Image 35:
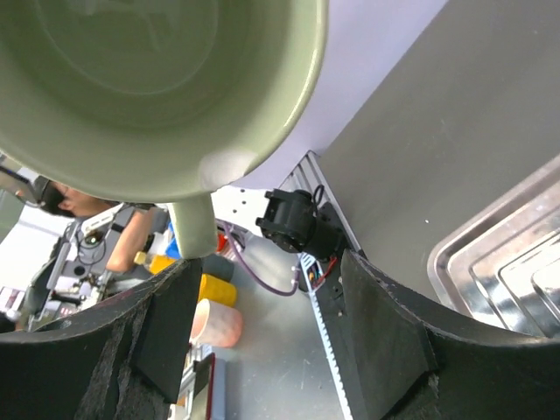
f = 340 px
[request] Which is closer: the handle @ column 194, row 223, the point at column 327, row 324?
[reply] Between the handle @ column 194, row 223 and the point at column 327, row 324, the lens is nearest to the handle @ column 194, row 223.
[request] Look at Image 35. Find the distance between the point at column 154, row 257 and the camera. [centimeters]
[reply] The point at column 154, row 257 is at a depth of 91.1 cm.
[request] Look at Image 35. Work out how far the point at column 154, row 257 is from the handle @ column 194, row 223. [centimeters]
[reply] The handle @ column 194, row 223 lies at a distance from the point at column 154, row 257 of about 85.9 cm.
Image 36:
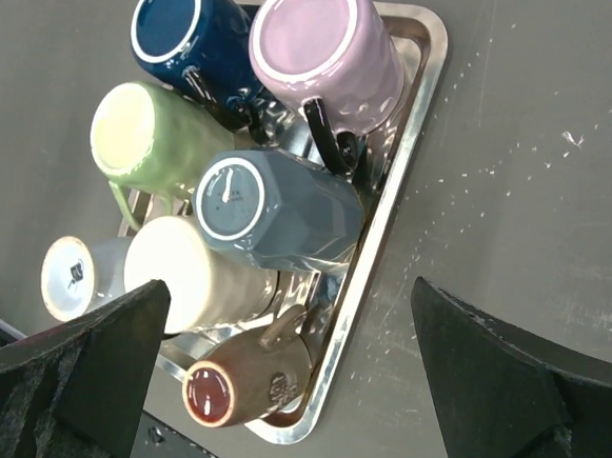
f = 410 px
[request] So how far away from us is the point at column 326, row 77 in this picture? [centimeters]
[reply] The distance between the camera and the point at column 326, row 77 comes out to 24.2 cm.
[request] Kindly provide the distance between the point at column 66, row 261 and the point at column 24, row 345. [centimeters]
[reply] A straight line from the point at column 66, row 261 to the point at column 24, row 345 would be 26.8 cm long.
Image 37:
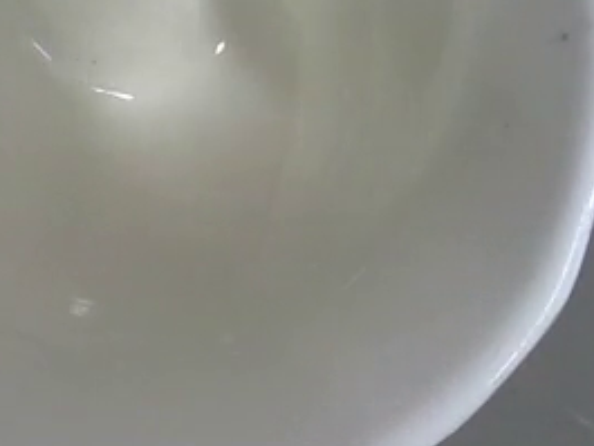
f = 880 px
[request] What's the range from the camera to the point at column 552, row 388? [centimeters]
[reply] The point at column 552, row 388 has a depth from the camera of 31.9 cm.
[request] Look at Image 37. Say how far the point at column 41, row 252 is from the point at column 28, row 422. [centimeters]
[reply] The distance separating the point at column 41, row 252 and the point at column 28, row 422 is roughly 3.3 cm.
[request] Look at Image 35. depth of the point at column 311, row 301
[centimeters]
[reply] From the lens, the point at column 311, row 301 is about 59.3 cm away.
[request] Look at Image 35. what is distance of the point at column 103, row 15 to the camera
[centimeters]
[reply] The point at column 103, row 15 appears at a camera distance of 12.8 cm.
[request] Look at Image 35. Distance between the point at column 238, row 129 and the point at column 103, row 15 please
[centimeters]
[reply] Straight-line distance, the point at column 238, row 129 to the point at column 103, row 15: 6.9 cm.
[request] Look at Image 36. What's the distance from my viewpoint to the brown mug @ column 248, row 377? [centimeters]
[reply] In camera coordinates, the brown mug @ column 248, row 377 has a depth of 26.5 cm.
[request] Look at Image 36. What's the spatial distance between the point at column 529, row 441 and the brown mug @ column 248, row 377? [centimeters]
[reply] Straight-line distance, the point at column 529, row 441 to the brown mug @ column 248, row 377: 21.2 cm.
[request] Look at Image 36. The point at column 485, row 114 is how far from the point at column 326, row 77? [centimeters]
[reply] The Euclidean distance from the point at column 326, row 77 to the point at column 485, row 114 measures 11.9 cm.
